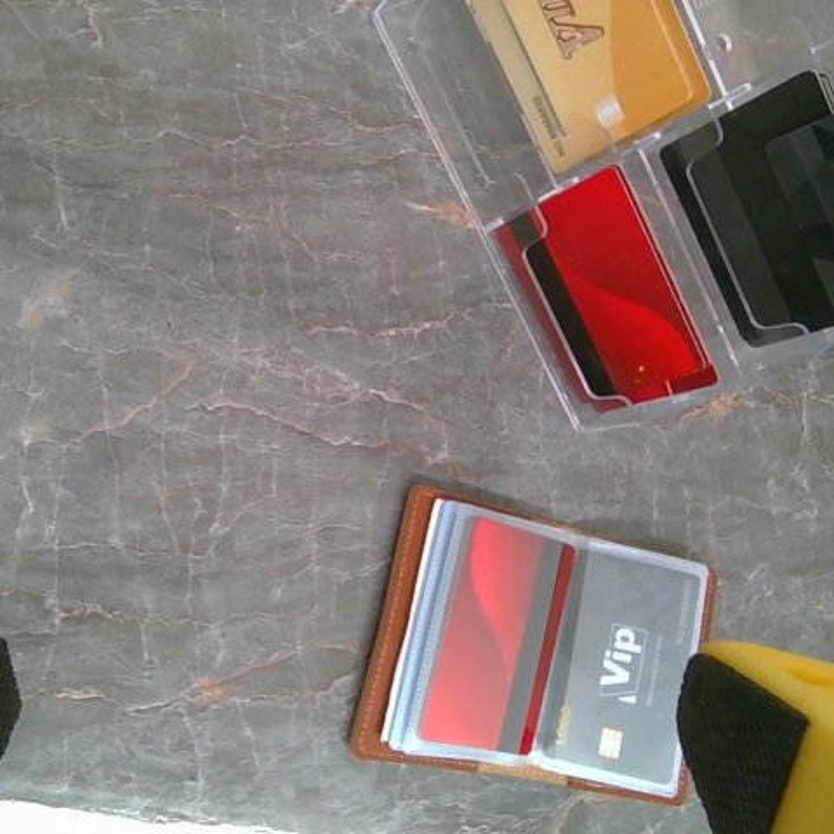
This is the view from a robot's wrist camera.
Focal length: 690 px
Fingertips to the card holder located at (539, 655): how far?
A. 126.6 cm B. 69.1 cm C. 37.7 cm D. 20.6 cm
D
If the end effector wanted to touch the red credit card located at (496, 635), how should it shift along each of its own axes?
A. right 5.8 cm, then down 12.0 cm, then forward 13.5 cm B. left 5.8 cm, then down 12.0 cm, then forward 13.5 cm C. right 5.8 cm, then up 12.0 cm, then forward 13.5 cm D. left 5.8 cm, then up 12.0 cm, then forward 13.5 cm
A
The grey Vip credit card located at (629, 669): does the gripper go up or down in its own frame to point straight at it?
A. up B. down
B
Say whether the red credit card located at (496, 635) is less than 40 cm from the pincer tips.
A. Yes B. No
A
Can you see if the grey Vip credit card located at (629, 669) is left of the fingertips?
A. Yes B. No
B
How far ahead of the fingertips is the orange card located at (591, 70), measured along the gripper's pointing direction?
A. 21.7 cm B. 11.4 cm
A
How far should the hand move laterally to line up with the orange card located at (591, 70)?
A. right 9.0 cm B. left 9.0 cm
A
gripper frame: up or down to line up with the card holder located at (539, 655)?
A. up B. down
B
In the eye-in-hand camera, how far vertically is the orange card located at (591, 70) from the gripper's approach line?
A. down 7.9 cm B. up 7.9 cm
B
